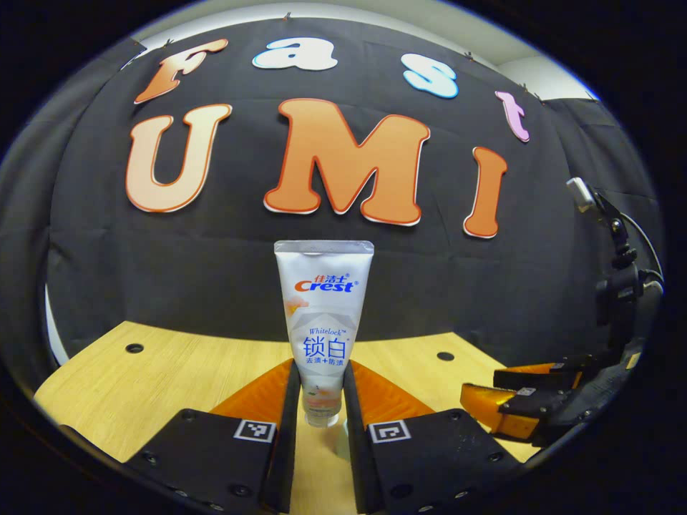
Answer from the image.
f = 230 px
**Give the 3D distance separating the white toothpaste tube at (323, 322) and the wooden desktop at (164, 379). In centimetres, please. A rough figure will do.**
~54 cm

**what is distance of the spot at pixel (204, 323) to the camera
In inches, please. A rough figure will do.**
~21 in

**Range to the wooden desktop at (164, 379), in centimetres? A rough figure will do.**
~33 cm

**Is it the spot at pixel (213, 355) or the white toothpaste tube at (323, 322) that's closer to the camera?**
The white toothpaste tube at (323, 322)

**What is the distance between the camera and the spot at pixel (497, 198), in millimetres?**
~625 mm

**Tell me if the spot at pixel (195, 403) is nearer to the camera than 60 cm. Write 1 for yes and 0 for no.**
1

